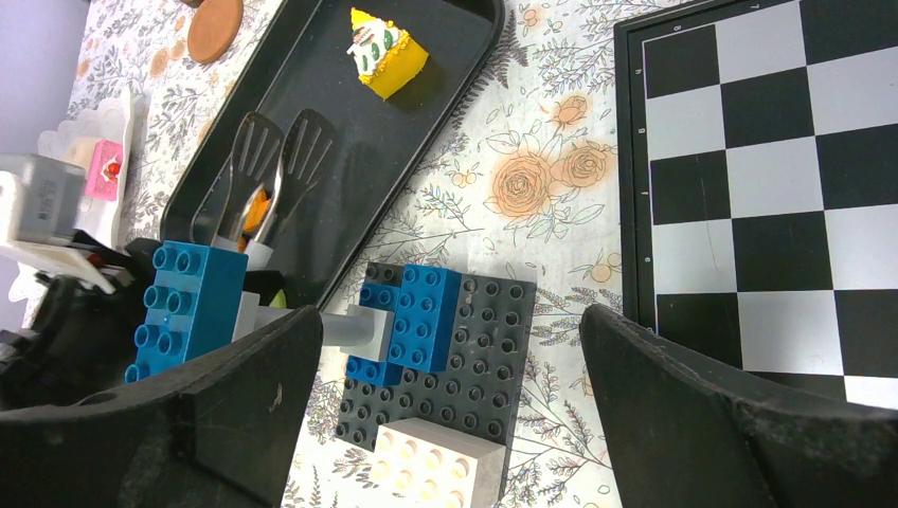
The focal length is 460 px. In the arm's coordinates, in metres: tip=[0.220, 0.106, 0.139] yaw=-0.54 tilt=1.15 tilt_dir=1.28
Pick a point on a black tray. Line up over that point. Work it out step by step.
Black tray: pixel (298, 76)
Going straight down, the gripper lands at: (569, 333)
Offset right in the image ≈ -0.242 m
Offset up in the image ≈ 0.244 m
Image right, in the arm's axes = (cos(yaw), sin(yaw)) = (cos(-0.54), sin(-0.54)) = (0.858, -0.514)
Image up, in the arm's axes = (-sin(yaw), cos(yaw)) = (0.514, 0.858)
Move = offset right × image right + offset up × image up = -0.242 × (0.858, -0.514) + 0.244 × (0.514, 0.858) = (-0.082, 0.334) m
Goal = tip + move = (0.220, 0.106) + (-0.082, 0.334) = (0.138, 0.440) m
Length of the move = √((-0.082)² + 0.334²) = 0.344 m
Lined up before moving (within 0.02 m)? 0.344 ≥ 0.02, so no
